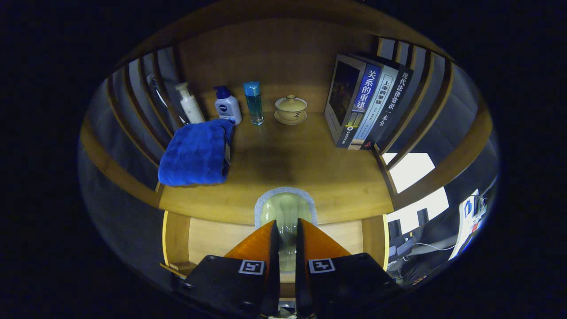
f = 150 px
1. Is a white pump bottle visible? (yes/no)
Yes
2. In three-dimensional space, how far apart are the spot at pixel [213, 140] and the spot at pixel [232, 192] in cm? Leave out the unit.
12.4
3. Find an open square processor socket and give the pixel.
No open square processor socket in this image
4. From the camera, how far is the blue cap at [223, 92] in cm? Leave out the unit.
27.5
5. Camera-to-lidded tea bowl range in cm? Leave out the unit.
32.6
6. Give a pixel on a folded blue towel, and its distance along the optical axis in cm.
[197, 153], 24.6 centimeters
